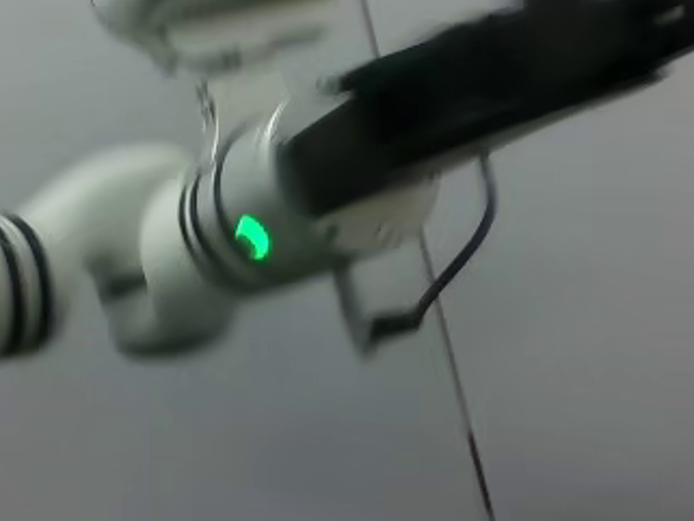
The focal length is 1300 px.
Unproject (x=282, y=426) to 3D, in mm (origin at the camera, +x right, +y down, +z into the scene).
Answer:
(-34, 88, 697)

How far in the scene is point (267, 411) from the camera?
695mm

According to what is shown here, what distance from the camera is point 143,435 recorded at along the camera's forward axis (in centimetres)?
68.7

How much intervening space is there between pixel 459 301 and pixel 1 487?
261 millimetres

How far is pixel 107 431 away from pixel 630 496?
0.28 meters

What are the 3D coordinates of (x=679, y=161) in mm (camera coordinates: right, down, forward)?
(179, -54, 722)

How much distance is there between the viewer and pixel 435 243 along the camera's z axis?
70.6cm

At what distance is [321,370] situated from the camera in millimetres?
698

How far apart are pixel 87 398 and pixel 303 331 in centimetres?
11.9

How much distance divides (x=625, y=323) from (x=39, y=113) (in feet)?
1.09

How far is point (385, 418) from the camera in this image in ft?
2.31

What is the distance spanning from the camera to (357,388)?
701mm

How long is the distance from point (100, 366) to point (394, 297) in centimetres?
16.0

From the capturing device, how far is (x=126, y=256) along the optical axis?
496mm

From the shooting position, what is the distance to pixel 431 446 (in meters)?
0.71

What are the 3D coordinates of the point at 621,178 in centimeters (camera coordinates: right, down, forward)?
(14.8, -4.5, 71.8)

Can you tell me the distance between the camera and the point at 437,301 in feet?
2.32

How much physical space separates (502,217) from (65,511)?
0.28 metres
